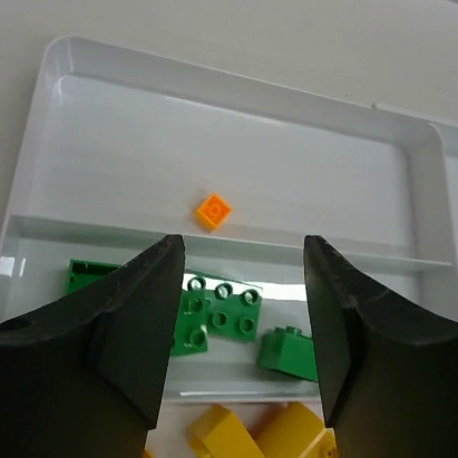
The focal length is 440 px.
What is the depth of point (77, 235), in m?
0.229
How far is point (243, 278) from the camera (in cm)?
26.3
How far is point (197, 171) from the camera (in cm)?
27.3
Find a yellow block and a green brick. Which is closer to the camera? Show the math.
Yellow block: pixel (217, 435), depth ≈ 20.2 cm
Green brick: pixel (288, 349), depth ≈ 22.7 cm
Comparison: 20.2 < 22.7
Answer: yellow block
